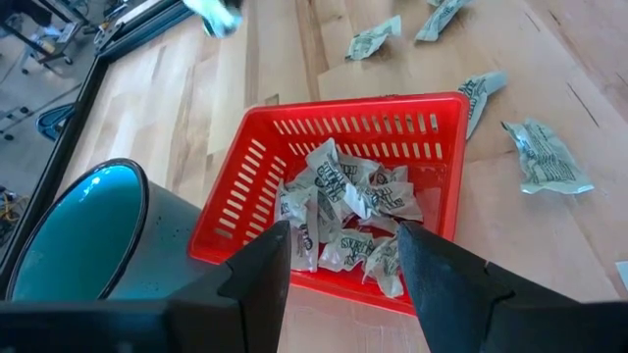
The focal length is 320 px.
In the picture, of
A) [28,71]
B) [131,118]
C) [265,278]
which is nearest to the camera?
[265,278]

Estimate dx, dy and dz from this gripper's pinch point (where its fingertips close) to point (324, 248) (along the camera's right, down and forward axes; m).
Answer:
(-0.005, 0.028, 0.106)

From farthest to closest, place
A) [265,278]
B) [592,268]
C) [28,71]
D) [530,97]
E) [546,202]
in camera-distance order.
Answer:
[28,71]
[530,97]
[546,202]
[592,268]
[265,278]

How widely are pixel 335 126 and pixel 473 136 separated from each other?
0.092 m

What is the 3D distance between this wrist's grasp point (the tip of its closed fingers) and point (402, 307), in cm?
4.5

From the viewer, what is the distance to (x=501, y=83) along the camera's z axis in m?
0.214

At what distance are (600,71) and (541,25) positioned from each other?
0.056 metres

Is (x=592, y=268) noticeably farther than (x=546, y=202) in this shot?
No

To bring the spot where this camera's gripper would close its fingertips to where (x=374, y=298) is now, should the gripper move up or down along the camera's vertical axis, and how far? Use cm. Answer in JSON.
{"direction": "down", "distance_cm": 3.2}

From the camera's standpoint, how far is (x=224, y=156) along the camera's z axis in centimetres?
31.6

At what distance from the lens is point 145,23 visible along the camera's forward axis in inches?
21.64

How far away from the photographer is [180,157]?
34.8cm

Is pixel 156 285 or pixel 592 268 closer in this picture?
pixel 592 268

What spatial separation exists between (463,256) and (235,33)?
430mm

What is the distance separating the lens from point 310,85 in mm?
307

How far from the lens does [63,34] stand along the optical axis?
356.6 cm

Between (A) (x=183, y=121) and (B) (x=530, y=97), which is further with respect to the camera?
(A) (x=183, y=121)

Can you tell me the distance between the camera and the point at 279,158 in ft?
0.836

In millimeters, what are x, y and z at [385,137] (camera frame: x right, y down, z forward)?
(44, -27, 206)

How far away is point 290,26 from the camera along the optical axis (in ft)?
1.216

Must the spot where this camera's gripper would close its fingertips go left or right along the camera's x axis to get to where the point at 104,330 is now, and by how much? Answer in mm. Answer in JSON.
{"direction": "left", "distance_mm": 34}

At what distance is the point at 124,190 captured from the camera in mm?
216

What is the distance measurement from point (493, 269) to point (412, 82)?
0.211 m

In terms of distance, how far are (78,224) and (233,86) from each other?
21.2 centimetres

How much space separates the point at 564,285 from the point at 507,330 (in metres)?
0.135

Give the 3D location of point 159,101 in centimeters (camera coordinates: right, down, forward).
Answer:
(-21.4, -10.6, 42.9)

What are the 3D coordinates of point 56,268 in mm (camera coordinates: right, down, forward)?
(-174, 59, 210)
